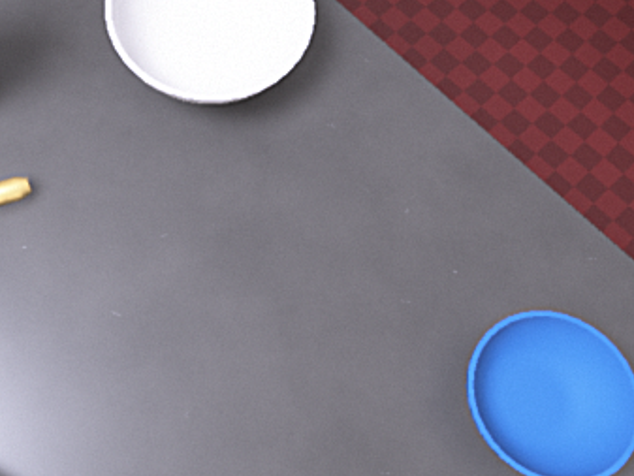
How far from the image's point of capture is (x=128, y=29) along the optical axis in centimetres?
48.3

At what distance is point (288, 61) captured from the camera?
19.06 inches

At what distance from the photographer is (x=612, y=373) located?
1.566 feet

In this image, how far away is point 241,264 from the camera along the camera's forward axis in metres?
0.474

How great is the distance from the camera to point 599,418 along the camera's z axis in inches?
18.84
